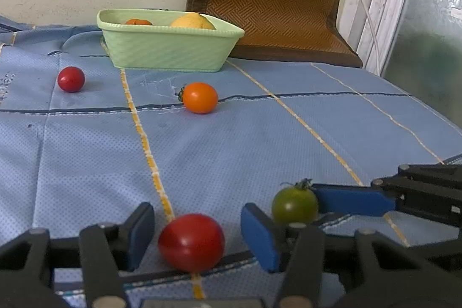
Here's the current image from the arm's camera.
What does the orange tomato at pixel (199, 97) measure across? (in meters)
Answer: 0.029 meters
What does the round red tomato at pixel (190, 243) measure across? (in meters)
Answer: 0.028 meters
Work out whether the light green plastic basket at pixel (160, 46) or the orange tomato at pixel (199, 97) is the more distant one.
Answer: the light green plastic basket
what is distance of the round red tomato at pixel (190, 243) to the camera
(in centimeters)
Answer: 13.1 centimeters
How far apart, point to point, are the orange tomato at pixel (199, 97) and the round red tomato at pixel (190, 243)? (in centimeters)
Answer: 15.3 centimeters
